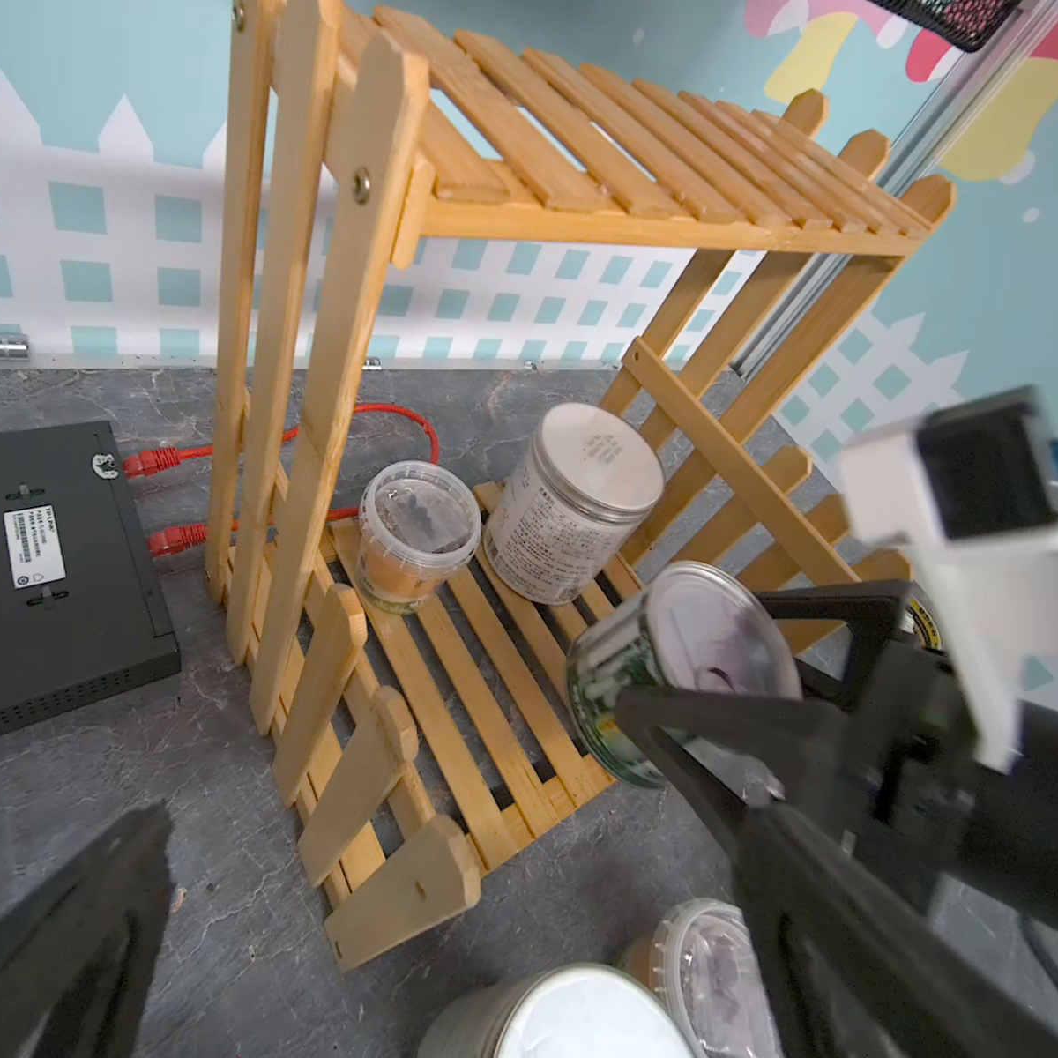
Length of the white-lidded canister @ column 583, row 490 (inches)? 5.0 inches.
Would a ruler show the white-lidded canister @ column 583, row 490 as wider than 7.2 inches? No.
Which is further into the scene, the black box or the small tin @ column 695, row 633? The black box.
